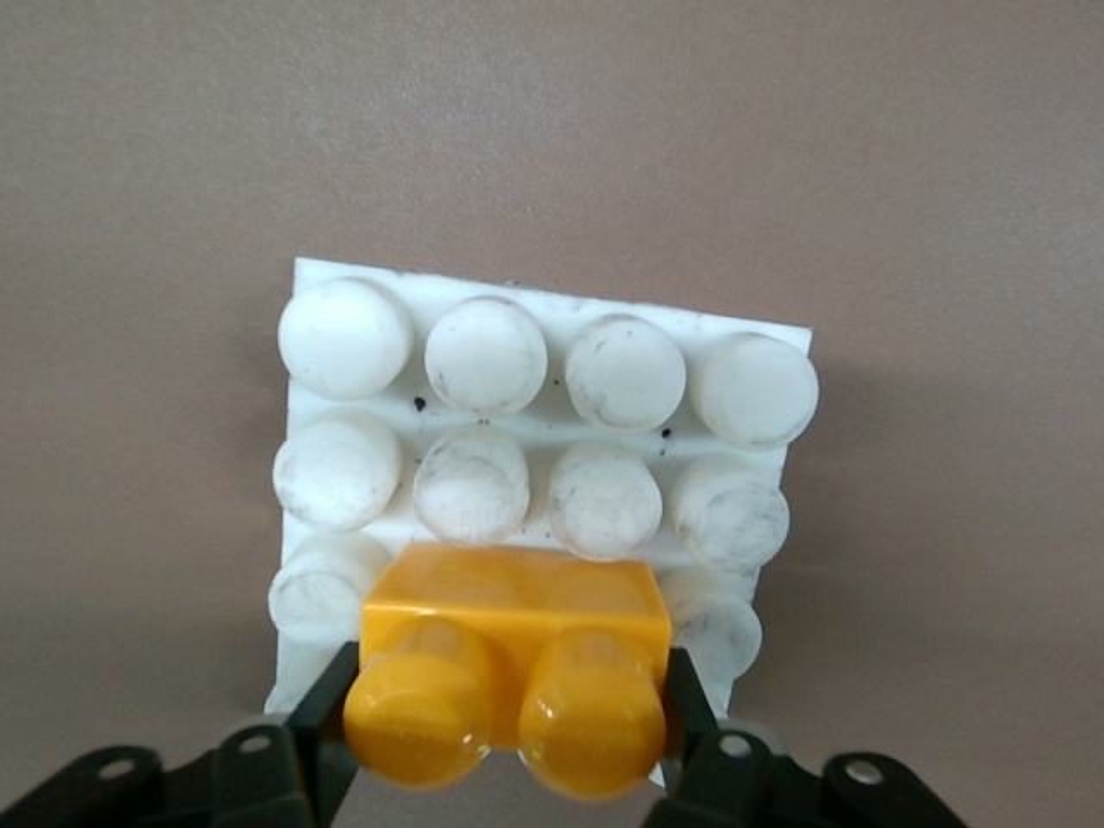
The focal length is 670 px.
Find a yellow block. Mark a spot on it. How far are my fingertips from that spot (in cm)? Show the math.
Where the fingertips would meet: at (515, 674), depth ~ 16.4 cm
Yellow block: at (501, 647), depth ~ 13.8 cm
Ahead = object depth - fingertip depth = 13.8 - 16.4 = -2.6 cm
Right of the fingertips ~ -0.1 cm
Down from the fingertips ~ -1.6 cm
Total distance = sqrt(ahead**2 + right**2 + down**2) = sqrt((-2.6)**2 + (-0.1)**2 + (-1.6)**2) = 3.1 cm
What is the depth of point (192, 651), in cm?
18.8
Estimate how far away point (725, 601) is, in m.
0.171
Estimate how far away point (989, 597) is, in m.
0.202
